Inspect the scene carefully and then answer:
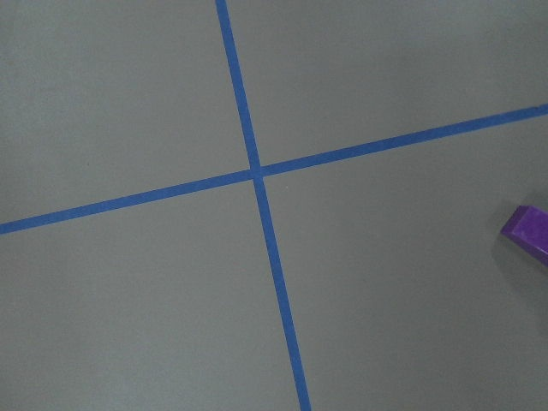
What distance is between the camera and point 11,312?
390 mm

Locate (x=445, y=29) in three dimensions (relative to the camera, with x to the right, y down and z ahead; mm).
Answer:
(159, -166, 370)

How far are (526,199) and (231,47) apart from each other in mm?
309

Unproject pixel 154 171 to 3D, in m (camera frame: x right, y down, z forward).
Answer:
(-0.115, -0.035, 0.382)

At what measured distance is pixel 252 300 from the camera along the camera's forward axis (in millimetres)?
379

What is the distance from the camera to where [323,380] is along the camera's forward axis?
0.376m

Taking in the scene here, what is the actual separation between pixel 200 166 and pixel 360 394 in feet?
0.863

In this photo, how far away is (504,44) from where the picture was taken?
0.367 metres

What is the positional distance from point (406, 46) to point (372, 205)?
0.152 meters

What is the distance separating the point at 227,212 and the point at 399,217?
0.531 ft

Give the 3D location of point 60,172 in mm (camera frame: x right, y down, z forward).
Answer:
(-208, -34, 387)

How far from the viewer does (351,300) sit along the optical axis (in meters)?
0.375

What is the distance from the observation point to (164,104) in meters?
0.382

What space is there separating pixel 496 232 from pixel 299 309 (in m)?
0.197

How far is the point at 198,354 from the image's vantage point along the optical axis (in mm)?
381

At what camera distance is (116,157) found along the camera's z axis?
1.260 ft

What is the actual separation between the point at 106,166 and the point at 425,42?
1.061ft

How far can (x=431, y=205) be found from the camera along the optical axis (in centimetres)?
37.1
